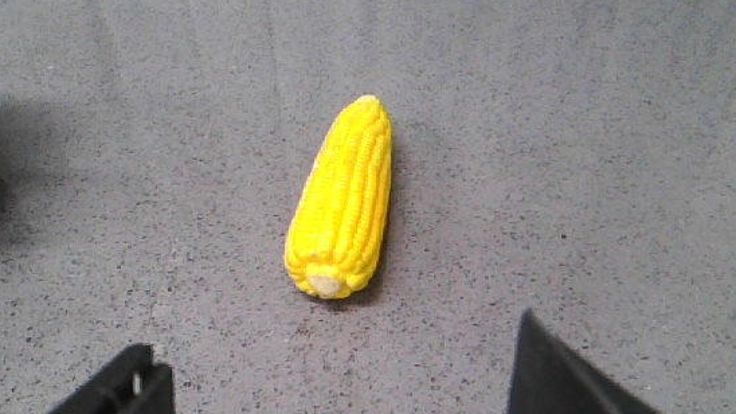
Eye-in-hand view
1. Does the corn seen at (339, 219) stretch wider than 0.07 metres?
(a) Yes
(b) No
b
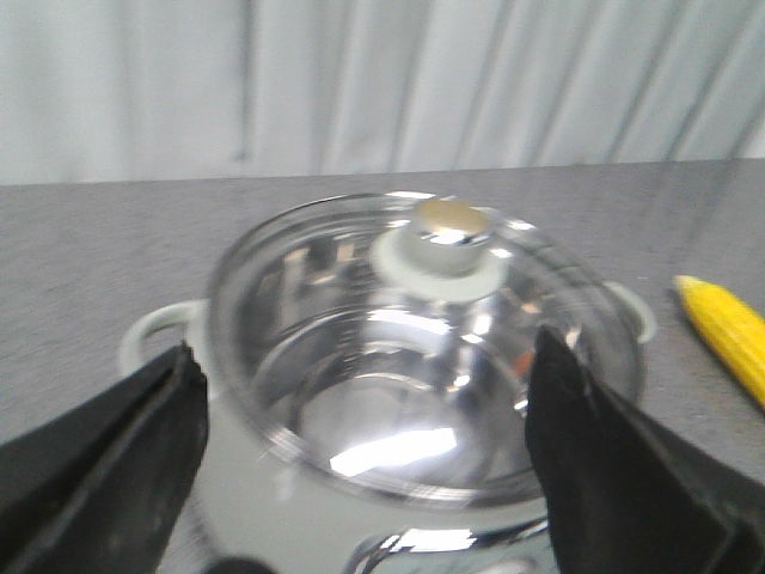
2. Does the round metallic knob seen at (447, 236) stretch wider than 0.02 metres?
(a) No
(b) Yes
b
